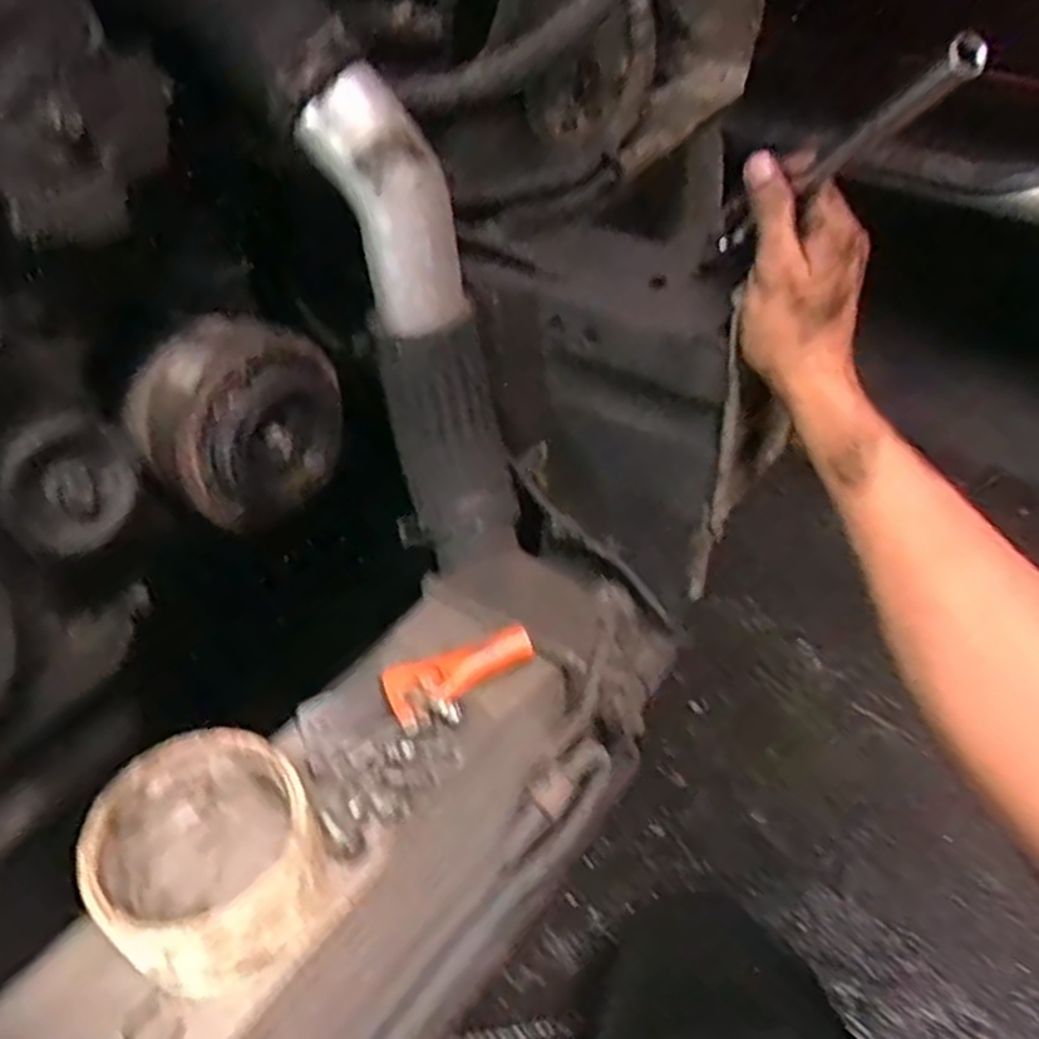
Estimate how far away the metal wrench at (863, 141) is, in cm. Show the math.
Edge pixels: (714, 246), (988, 44)
Physical size parallel to the image plane ≈ 16.8 cm
Apparent size = √((988 - 714)² + (246 - 44)²) = 340 px
Focal length ≈ 890 px
Depth = focal length × physical size / apparent size = 890 × 16.8 / 340 = 44.0 cm
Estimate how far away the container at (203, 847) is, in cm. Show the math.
Edge pixels: (203, 729), (203, 1000)
Physical size parallel to the image plane ≈ 11.2 cm
Apparent size = 1000 - 729 = 271 px
Depth = focal length × physical size / apparent size = 890 × 11.2 / 271 = 36.8 cm
